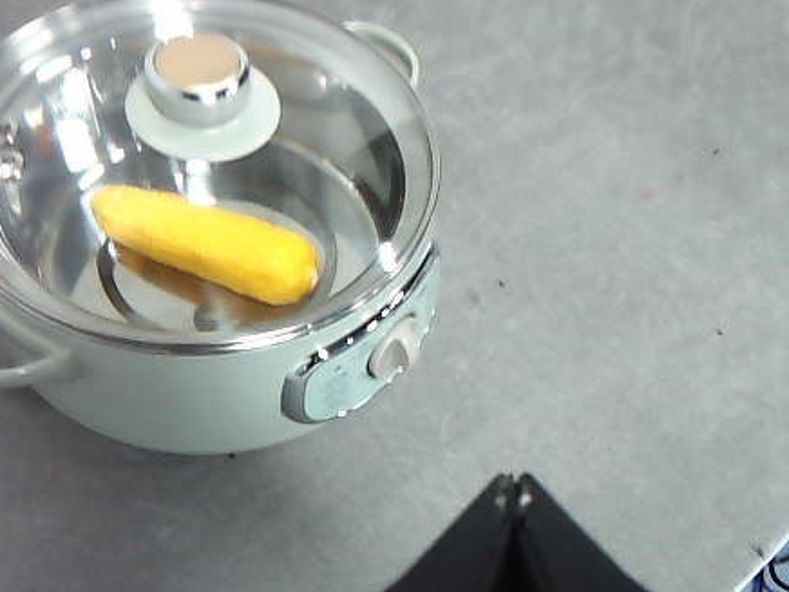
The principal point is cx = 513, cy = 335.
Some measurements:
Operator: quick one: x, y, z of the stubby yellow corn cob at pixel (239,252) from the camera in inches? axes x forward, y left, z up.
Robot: (18.0, 6.0, 1.8)
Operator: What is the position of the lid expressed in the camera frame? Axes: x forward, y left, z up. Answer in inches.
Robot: (14.8, 5.3, 4.3)
